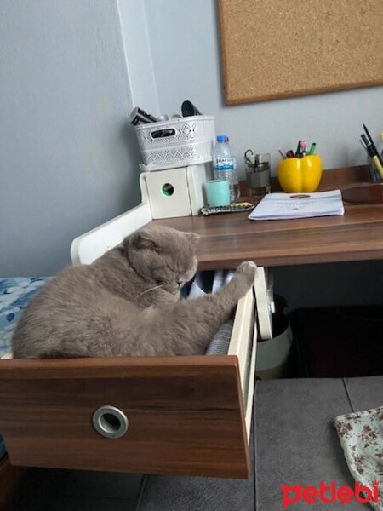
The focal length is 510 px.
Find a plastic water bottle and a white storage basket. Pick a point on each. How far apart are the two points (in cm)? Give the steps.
Plastic water bottle: at (225, 165), depth ≈ 160.6 cm
White storage basket: at (176, 141), depth ≈ 151.6 cm
Gap across the image ≈ 16.3 cm
Depth gap = 160.6 - 151.6 = 9.0 cm
Total distance = √(gap across the image² + depth gap²) = √(16.3² + 9.0²) = 18.6 cm
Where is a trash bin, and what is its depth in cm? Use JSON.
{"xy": [276, 347], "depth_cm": 151.1}
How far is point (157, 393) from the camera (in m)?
0.871
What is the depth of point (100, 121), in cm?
162.3
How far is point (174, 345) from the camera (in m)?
0.955
